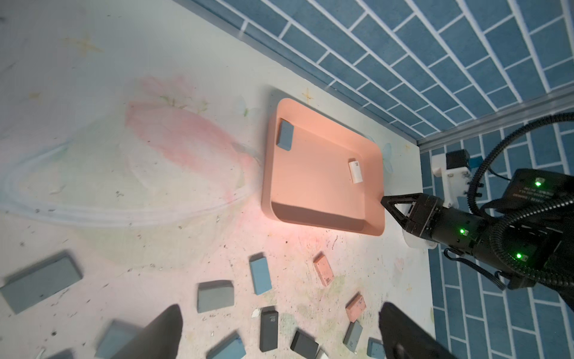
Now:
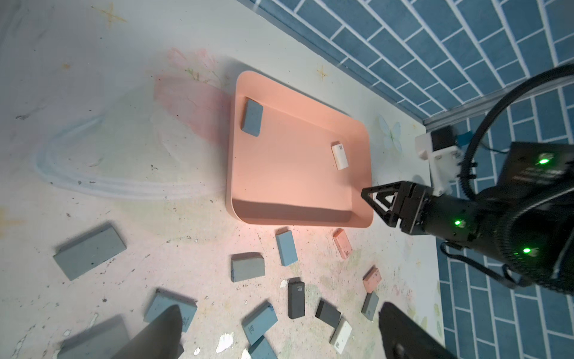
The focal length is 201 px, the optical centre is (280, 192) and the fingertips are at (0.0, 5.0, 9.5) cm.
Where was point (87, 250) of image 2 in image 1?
[37, 282]
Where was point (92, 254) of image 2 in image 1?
[42, 285]
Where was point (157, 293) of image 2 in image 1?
[112, 325]
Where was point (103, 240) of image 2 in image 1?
[56, 271]
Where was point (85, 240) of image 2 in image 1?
[36, 271]
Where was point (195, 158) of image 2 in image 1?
[165, 183]
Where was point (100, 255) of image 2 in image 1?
[51, 287]
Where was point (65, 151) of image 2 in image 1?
[25, 179]
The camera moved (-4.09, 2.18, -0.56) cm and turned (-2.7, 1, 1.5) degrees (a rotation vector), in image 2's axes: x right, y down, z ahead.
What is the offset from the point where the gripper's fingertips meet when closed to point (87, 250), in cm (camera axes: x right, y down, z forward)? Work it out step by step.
In image 1: (37, 282)
Lens distortion: small
Without the rotation = (37, 282) rotated by (2.7, -1, -1.5) degrees = (36, 279)
Parallax in x = 36 - 87 = -51 px
Pixels from centre = 36 - 280 = -244 px
Depth = (focal length * move right - pixels from centre * move ahead) / parallax = (201 * (-4.09) - (-244) * (-0.56)) / (-51) = (-822.09 - 136.64) / (-51) = -958.73 / (-51) = 18.8 cm
Right of the camera: about -18.1 cm
Down from the camera: about 5.1 cm
Offset = (right, down, depth) - fingertips = (-18.1, 5.1, 18.8) - (0.0, 5.0, 9.5) = (-18.1, 0.1, 9.3) cm
Between the fingers? no
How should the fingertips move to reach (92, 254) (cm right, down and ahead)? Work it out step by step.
In image 1: (42, 285)
Lens distortion: small
Without the rotation = (42, 285) rotated by (2.7, -1, -1.5) degrees = (41, 282)
Parallax in x = 41 - 92 = -51 px
Pixels from centre = 41 - 280 = -239 px
Depth = (focal length * move right - pixels from centre * move ahead) / parallax = (201 * (-4.09) - (-239) * (-0.56)) / (-51) = (-822.09 - 133.84) / (-51) = -955.93 / (-51) = 18.7 cm
Right of the camera: about -17.6 cm
Down from the camera: about 5.3 cm
Offset = (right, down, depth) - fingertips = (-17.6, 5.3, 18.7) - (0.0, 5.0, 9.5) = (-17.6, 0.3, 9.2) cm
Between the fingers? no
